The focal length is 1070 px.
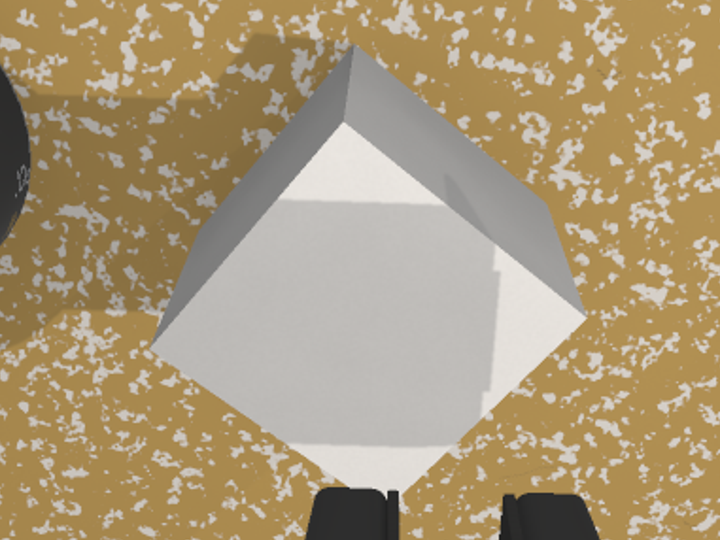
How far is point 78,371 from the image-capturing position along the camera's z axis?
24.0 cm

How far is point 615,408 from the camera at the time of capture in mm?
241

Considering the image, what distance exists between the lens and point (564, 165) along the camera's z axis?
21.7cm

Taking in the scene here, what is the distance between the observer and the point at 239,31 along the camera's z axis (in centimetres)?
20.8

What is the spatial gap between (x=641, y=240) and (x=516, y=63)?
4.7cm

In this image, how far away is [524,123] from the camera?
0.214 metres

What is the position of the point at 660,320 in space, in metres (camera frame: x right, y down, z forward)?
(0.065, 0.011, 0.231)

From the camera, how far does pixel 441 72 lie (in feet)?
0.689

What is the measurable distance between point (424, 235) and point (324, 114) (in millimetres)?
30

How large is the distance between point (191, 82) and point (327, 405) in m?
0.072

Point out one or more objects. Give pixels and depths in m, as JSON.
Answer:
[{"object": "block", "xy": [371, 284], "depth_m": 0.173}]

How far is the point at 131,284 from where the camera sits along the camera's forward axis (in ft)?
0.758

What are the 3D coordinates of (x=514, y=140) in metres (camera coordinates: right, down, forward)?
(0.031, -0.026, 0.215)

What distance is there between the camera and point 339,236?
0.169 meters
